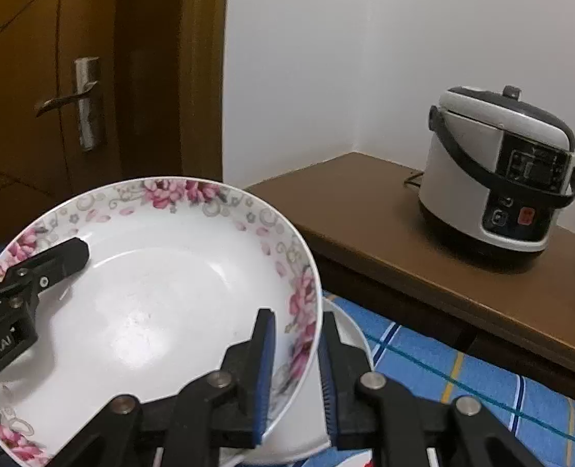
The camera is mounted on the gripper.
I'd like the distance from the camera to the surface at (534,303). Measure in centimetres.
Approximately 28 centimetres.
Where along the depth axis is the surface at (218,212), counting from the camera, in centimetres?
The camera is 18 centimetres from the surface at (218,212).
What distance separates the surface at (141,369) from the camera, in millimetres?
120 millimetres, roughly.
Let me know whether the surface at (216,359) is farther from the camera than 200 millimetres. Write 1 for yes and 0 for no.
0
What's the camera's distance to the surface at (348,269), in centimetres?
Looks like 38 centimetres.
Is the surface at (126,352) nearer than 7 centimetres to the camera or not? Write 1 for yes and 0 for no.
0
